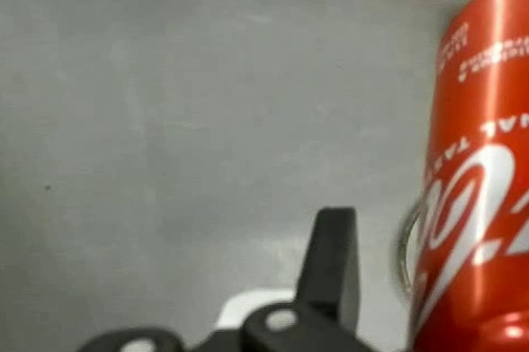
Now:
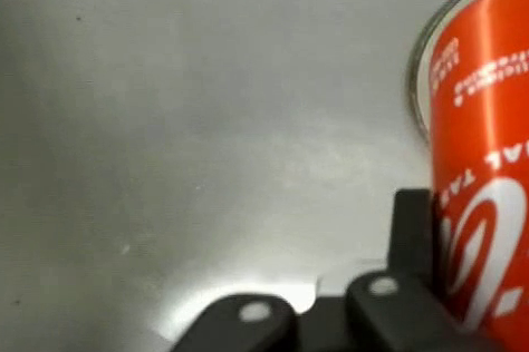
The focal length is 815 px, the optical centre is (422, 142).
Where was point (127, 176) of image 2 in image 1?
[94, 334]
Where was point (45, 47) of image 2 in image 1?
[9, 220]
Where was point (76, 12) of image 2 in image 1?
[46, 183]
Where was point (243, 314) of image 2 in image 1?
on the gripper
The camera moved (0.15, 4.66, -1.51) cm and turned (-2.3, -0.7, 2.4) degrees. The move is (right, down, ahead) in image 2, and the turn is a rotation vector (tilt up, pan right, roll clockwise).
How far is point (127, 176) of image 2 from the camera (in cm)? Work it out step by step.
Match in image 1: (94, 334)
Lens distortion: small
Without the rotation = (94, 334) rotated by (2.3, 0.7, -2.4) degrees = (116, 312)
Disparity in y = 312 − 176 = 136 px
Pixels from centre = 312 − 142 = 170 px
Depth = (focal length × move down − pixels from centre × move ahead) / disparity = (815 × 4.66 − 170 × (-1.51)) / 136 = (3797.9 − (-256.7)) / 136 = 4054.6 / 136 = 29.8 cm
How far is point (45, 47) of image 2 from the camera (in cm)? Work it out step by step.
Match in image 1: (9, 220)
Lens distortion: small
Without the rotation = (9, 220) rotated by (2.3, 0.7, -2.4) degrees = (26, 204)
Disparity in y = 204 − 47 = 157 px
Pixels from centre = 204 − 142 = 62 px
Depth = (focal length × move down − pixels from centre × move ahead) / disparity = (815 × 4.66 − 62 × (-1.51)) / 157 = (3797.9 − (-93.62)) / 157 = 3891.52 / 157 = 24.8 cm
